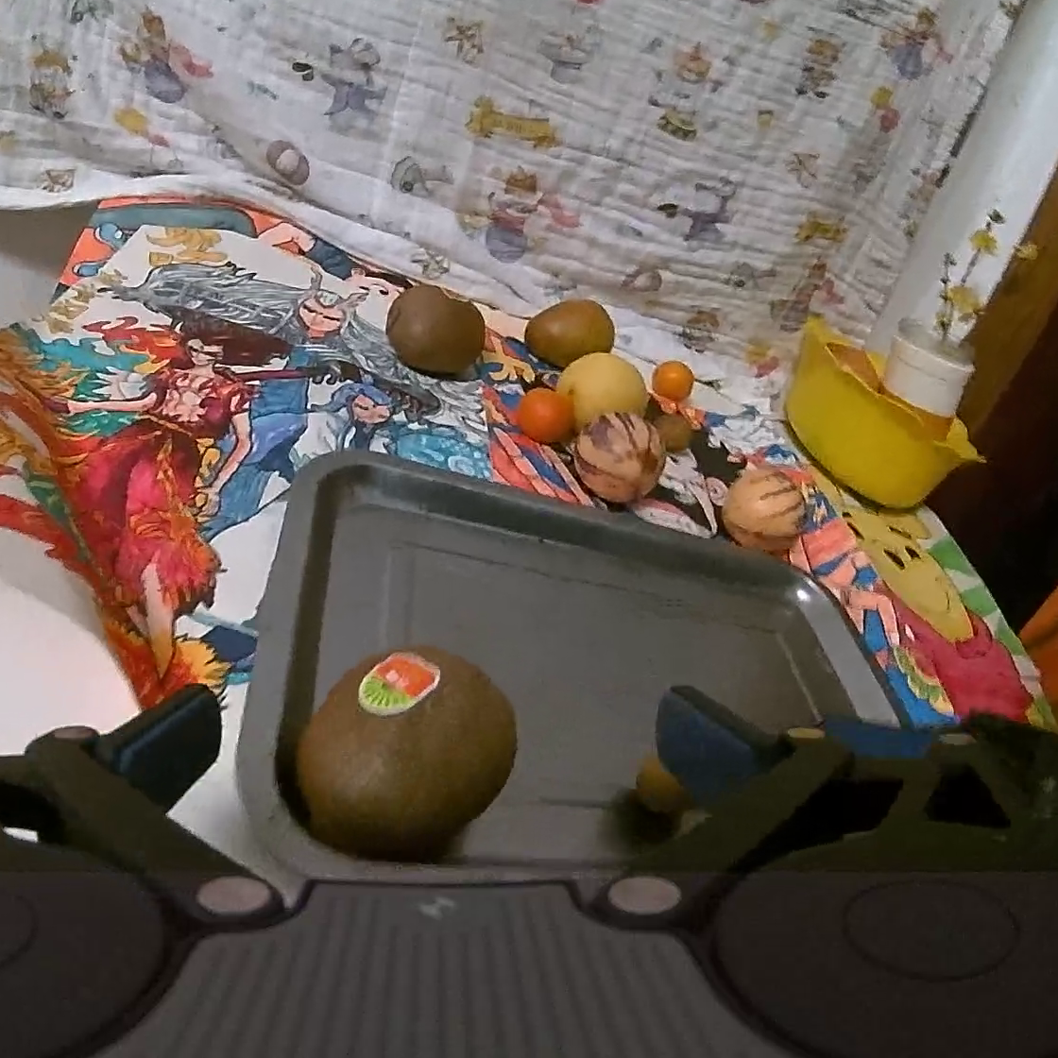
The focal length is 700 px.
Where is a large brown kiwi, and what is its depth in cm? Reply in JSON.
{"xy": [406, 752], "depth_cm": 17.0}
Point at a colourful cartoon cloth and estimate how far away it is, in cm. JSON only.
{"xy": [169, 433], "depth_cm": 28.8}
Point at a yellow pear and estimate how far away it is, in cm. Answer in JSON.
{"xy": [603, 390], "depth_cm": 41.0}
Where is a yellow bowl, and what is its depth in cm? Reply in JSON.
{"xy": [873, 425], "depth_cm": 50.2}
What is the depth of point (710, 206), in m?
0.52
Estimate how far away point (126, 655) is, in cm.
19.7
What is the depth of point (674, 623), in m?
0.32
